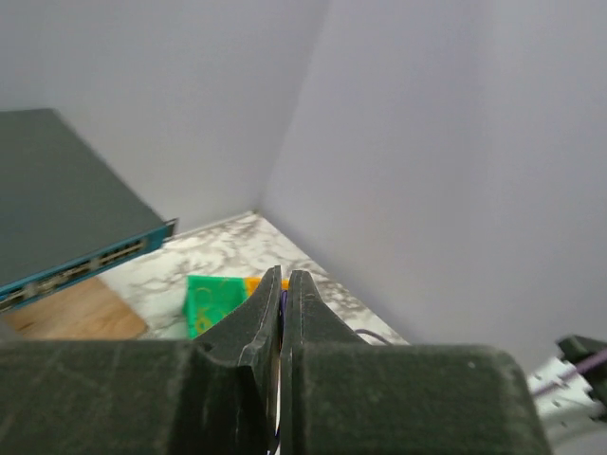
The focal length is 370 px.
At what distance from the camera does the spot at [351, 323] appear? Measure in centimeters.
92.2 cm
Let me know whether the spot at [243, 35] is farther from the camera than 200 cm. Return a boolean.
false
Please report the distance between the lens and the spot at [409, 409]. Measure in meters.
0.031 m
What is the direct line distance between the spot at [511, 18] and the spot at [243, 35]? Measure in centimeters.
50.0 cm
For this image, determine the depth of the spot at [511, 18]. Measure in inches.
26.0 in
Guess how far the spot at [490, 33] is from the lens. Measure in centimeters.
68.4 cm
